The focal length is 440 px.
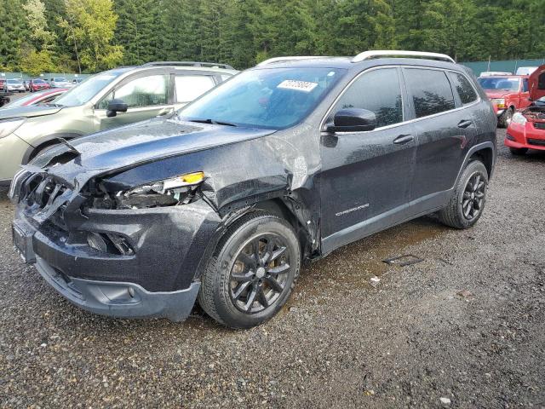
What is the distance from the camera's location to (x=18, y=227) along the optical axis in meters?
2.85

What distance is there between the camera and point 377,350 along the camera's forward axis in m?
2.73

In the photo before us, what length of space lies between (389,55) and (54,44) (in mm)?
76055

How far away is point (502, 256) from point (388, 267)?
119cm

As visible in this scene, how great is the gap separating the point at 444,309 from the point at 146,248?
2.20 meters

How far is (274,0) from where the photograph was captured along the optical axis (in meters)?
59.2

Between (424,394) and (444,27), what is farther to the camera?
(444,27)

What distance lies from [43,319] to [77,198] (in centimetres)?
116

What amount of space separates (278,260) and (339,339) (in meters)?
0.65

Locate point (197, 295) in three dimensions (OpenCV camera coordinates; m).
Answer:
(-0.46, 0.56, 2.72)

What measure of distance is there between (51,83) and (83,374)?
2051 inches

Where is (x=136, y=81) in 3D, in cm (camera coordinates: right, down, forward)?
(-196, -177, 631)

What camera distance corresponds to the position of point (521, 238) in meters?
4.68

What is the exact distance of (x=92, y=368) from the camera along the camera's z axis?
8.30 ft

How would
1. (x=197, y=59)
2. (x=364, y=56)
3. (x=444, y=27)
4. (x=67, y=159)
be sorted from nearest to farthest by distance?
(x=67, y=159)
(x=364, y=56)
(x=444, y=27)
(x=197, y=59)

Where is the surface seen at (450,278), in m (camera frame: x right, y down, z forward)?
(1.52, 0.63, 3.76)

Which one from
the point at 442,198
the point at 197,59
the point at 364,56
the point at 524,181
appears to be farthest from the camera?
the point at 197,59

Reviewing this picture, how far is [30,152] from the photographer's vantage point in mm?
5574

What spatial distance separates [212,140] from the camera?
9.22 ft

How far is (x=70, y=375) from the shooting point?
246 cm

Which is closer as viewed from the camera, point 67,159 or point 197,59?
point 67,159

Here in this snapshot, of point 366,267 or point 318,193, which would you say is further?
point 366,267

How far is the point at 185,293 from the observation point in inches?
100
